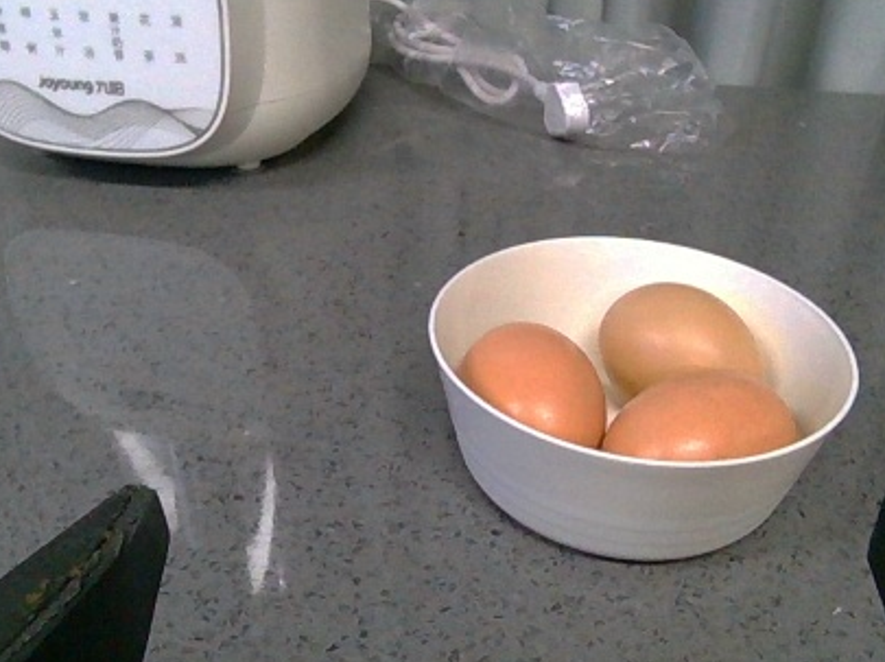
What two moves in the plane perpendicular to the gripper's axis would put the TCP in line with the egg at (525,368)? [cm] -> 1.8 cm to the right; 6.4 cm down
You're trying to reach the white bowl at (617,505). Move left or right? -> right
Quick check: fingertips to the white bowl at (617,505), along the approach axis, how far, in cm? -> 8.6 cm
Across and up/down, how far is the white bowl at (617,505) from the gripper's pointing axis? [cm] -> 3.7 cm to the right; 7.7 cm down
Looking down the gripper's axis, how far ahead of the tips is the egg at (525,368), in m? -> 0.128 m
